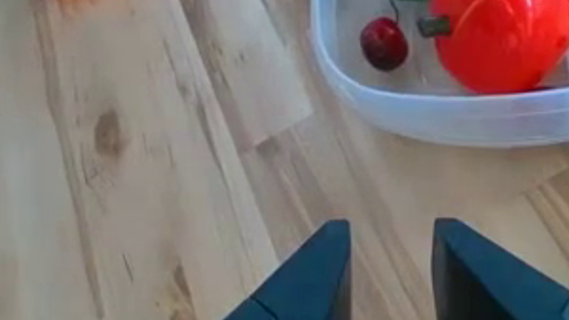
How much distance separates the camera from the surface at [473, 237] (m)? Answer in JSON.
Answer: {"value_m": 0.096}
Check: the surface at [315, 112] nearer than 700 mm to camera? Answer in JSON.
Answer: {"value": true}
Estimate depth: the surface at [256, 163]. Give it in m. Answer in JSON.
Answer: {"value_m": 0.305}
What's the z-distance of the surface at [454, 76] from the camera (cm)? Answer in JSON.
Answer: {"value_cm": 26.3}
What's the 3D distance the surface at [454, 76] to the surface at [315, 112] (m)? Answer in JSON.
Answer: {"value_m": 0.073}
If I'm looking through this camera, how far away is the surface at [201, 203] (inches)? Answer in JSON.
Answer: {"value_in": 12.2}
